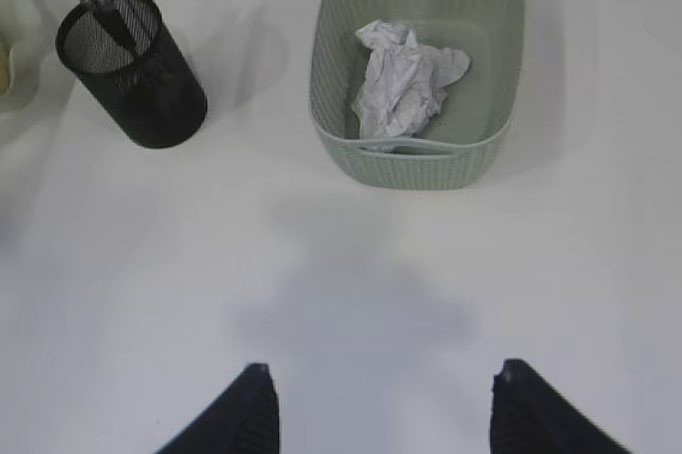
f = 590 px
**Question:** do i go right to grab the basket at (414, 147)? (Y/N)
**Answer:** Y

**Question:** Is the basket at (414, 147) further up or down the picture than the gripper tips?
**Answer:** up

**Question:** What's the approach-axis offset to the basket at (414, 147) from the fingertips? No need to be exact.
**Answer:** 33 cm

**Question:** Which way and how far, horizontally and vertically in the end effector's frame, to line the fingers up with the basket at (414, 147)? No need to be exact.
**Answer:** 3 cm right; 4 cm down

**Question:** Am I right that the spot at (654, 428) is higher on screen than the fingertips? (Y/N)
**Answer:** N

